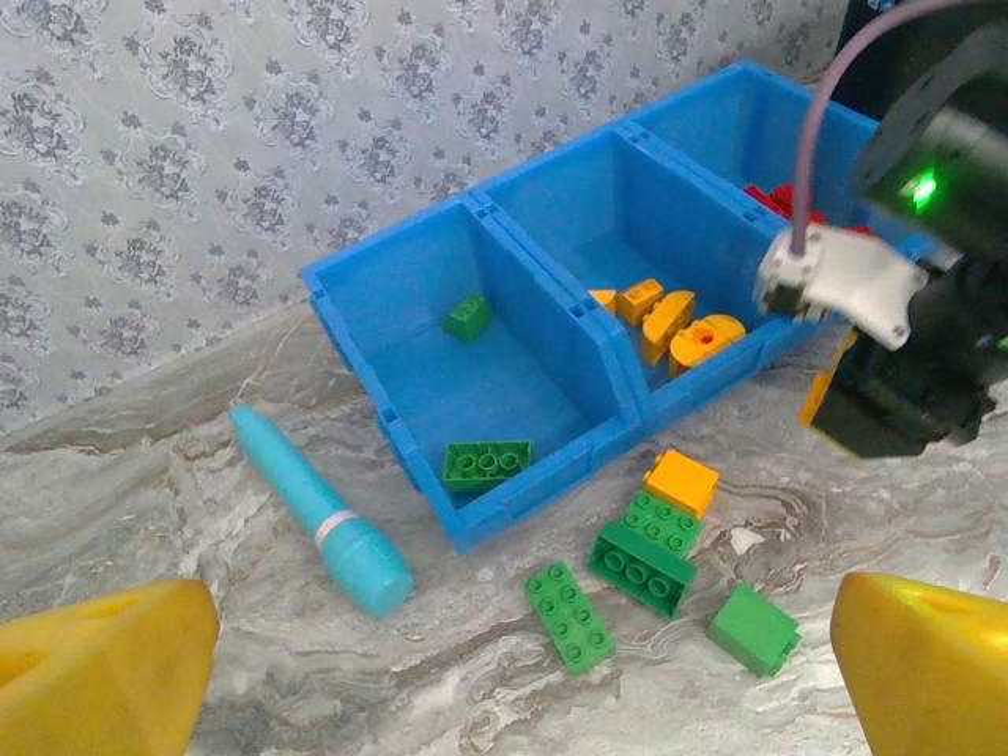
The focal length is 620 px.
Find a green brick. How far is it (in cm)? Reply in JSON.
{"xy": [583, 641], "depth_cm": 37.7}
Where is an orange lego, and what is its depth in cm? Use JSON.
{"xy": [681, 481], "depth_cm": 42.0}
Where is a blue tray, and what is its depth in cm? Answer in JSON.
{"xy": [638, 200], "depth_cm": 55.8}
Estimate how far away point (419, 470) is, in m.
0.376
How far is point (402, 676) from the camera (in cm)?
39.9
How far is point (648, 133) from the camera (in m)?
0.529
